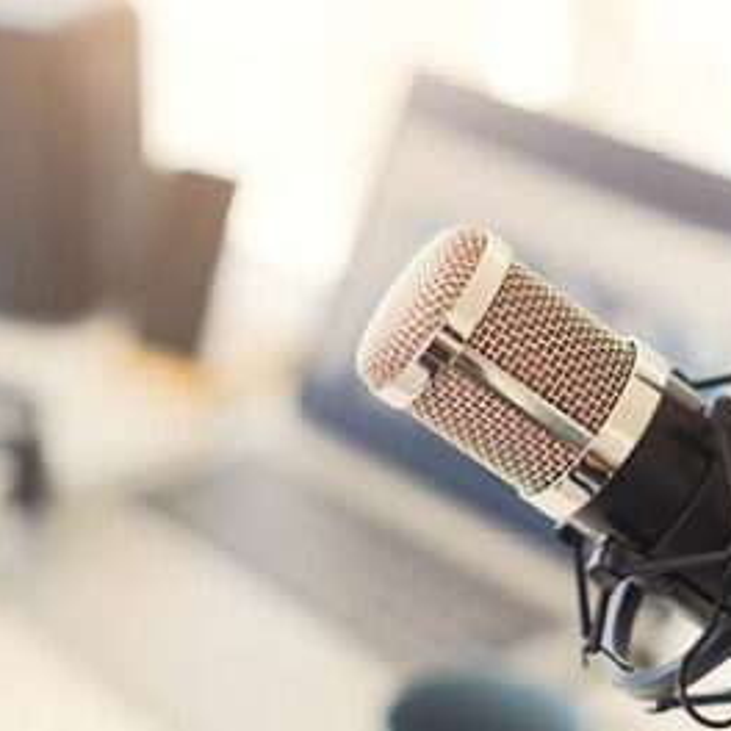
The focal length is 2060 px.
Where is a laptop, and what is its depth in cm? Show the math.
Pixel: (380, 494)
Endpoints: (142, 704), (690, 167)
Span in pixels = √((690 - 142)² + (704 - 167)²) = 767 px
True span ≈ 43.9 cm
Depth = focal length · true span / span in pixels = 2060 · 43.9 / 767 = 117.9 cm
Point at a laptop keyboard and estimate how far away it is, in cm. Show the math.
Pixel: (350, 563)
Endpoints: (153, 491), (519, 641)
Span in pixels = √((519 - 153)² + (641 - 491)²) = 396 px
True span ≈ 22.1 cm
Depth = focal length · true span / span in pixels = 2060 · 22.1 / 396 = 115.0 cm
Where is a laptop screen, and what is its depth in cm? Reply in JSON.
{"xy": [574, 239], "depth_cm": 121.9}
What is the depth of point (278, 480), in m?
1.235
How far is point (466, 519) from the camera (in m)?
1.217
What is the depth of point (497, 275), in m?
0.736
